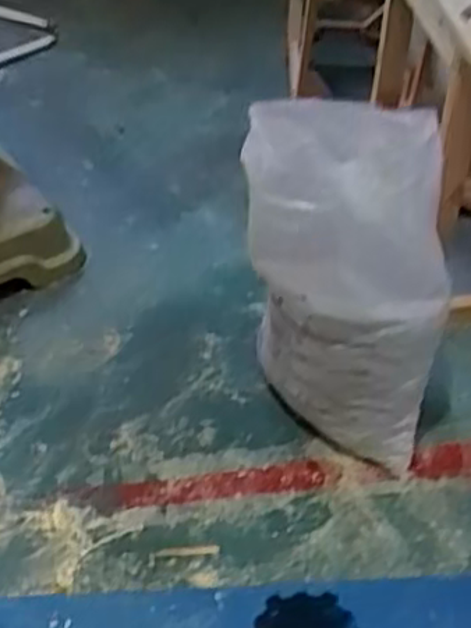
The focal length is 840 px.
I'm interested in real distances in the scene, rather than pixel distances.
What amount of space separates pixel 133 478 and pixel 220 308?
0.410 m

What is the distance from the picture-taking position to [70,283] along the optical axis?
148.1 centimetres

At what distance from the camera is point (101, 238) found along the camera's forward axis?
1.520 metres

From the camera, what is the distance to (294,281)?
1072 mm

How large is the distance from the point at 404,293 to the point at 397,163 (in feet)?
0.523

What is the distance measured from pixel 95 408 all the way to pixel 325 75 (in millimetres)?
1309

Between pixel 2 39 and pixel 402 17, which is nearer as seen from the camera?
pixel 402 17

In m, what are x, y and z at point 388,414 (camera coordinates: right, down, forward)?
(0.216, 0.142, 1.176)

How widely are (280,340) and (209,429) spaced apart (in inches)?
6.92

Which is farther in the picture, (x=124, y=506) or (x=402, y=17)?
(x=402, y=17)

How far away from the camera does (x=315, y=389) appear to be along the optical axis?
1179mm

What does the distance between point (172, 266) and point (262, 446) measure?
0.428m

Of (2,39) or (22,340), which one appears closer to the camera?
(22,340)

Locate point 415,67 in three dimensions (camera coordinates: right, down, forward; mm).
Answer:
(345, -461, 1692)

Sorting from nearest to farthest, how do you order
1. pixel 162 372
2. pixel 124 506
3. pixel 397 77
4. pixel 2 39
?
1. pixel 124 506
2. pixel 162 372
3. pixel 397 77
4. pixel 2 39

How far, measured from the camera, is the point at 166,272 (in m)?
1.522

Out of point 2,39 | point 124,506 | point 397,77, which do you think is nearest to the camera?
point 124,506

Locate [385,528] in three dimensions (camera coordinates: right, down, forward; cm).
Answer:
(21.3, 30.4, 115.8)

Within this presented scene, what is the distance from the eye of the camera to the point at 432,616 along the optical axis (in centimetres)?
90.3

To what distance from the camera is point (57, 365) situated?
136.1cm

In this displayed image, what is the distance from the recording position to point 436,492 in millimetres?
1212

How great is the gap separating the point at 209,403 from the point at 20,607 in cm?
49.8

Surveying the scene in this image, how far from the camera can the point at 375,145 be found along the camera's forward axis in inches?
41.17
